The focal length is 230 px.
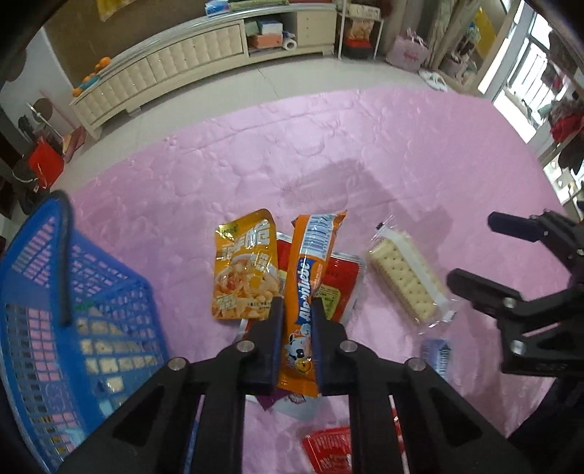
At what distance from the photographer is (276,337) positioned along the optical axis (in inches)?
3.37

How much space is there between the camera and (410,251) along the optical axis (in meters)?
0.17

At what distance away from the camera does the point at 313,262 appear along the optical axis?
0.385 feet

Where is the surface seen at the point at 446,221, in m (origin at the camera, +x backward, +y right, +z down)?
(-0.198, 0.162, -0.024)

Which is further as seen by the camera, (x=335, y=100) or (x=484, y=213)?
(x=335, y=100)

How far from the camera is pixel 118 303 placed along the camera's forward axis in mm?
163

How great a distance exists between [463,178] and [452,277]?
0.19 metres

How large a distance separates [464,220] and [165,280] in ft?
1.04

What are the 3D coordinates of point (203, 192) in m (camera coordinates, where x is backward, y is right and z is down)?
(-0.213, -0.094, -0.053)

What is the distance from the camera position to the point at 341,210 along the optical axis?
20.4 centimetres

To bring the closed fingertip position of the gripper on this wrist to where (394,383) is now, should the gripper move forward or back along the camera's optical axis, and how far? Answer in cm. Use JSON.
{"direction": "back", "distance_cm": 7.0}

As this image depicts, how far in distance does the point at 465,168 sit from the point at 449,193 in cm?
6.7

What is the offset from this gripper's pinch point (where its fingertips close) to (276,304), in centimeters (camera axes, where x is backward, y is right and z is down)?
(2.2, -0.9, -0.5)

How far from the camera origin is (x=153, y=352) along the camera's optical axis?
148 millimetres

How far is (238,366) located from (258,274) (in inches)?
4.33

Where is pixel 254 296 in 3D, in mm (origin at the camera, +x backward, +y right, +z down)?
(-169, -31, 41)

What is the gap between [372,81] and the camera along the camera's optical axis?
98.5cm

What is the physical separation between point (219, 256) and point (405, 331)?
17.4 centimetres

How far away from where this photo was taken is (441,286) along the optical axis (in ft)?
0.54

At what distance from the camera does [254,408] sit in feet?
0.47

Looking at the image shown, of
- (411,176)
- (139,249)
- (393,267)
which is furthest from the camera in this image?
(411,176)

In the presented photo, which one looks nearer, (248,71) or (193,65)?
(193,65)

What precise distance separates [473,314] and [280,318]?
203 mm

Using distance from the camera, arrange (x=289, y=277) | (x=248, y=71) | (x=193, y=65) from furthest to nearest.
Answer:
(x=248, y=71) → (x=193, y=65) → (x=289, y=277)

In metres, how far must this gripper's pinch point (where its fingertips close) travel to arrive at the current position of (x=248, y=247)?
0.07

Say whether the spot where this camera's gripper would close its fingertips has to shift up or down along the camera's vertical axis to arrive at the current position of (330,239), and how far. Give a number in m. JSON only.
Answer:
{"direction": "up", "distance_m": 0.038}

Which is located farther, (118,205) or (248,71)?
(248,71)
